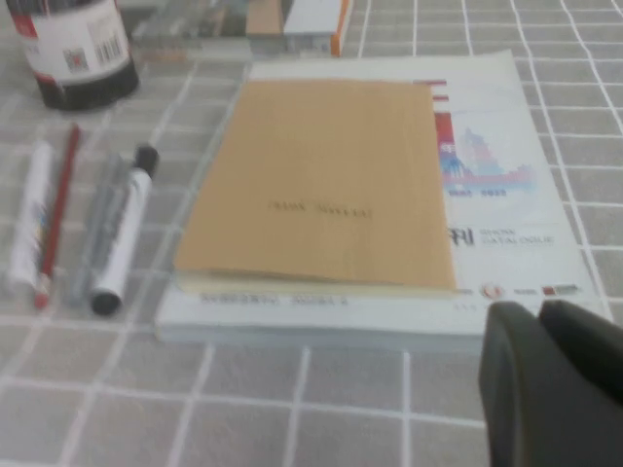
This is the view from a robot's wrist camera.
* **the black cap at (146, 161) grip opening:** 1.5 centimeters
